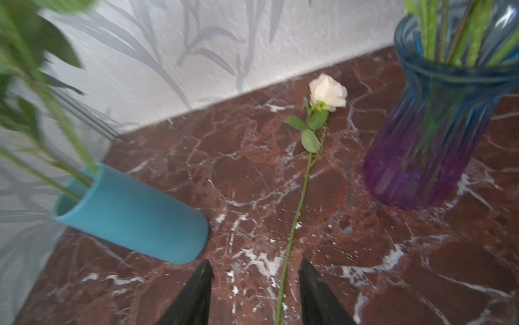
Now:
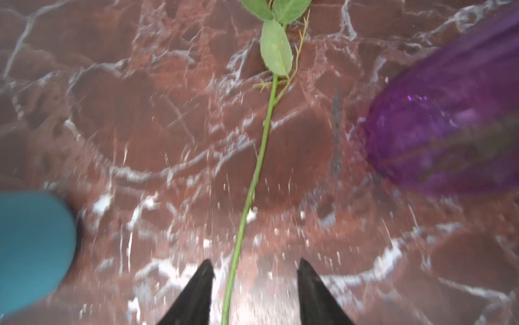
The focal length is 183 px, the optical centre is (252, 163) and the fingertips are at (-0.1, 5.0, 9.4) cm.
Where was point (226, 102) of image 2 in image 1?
[284, 167]
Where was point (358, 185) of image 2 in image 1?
[366, 209]
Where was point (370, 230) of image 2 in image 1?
[377, 237]
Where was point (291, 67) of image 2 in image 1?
[319, 148]
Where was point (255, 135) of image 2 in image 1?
[300, 182]
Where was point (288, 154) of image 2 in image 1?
[319, 192]
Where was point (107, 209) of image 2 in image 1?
[222, 221]
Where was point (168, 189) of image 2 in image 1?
[253, 211]
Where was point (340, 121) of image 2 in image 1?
[351, 173]
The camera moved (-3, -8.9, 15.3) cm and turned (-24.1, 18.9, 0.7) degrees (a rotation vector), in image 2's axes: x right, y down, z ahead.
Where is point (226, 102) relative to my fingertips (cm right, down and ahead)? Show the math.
In image 1: (284, 167)
Lens distortion: small, but non-square pixels can throw off triangulation
Depth: about 20.1 cm
Right of the camera: about -2.9 cm
Down from the camera: about -6.3 cm
Offset = (right, down, depth) - fingertips = (-2.9, -6.3, 20.1) - (-0.1, 5.0, 9.4) = (-2.8, -11.3, 10.7) cm
Would the fingertips close on that exact spot? no
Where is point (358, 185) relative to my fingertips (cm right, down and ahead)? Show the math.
In image 1: (366, 209)
Lens distortion: small
With the camera's turn undone = (366, 209) rotated by (24.1, -18.9, -0.7) degrees = (293, 128)
Parallax in x = 293 - 358 = -65 px
Pixels from centre = 293 - 252 = 41 px
Depth = (focal length * move right - pixels from centre * move ahead) / parallax = (183 * (-3) - 41 * 15.3) / (-65) = (-549 - 627.3) / (-65) = -1176.3 / (-65) = 18.1 cm
Right of the camera: about 10.4 cm
Down from the camera: about 2.0 cm
Offset = (right, down, depth) - fingertips = (10.4, 2.0, 18.1) - (-0.1, 5.0, 9.4) = (10.5, -3.0, 8.7) cm
Would the fingertips close on that exact spot? no
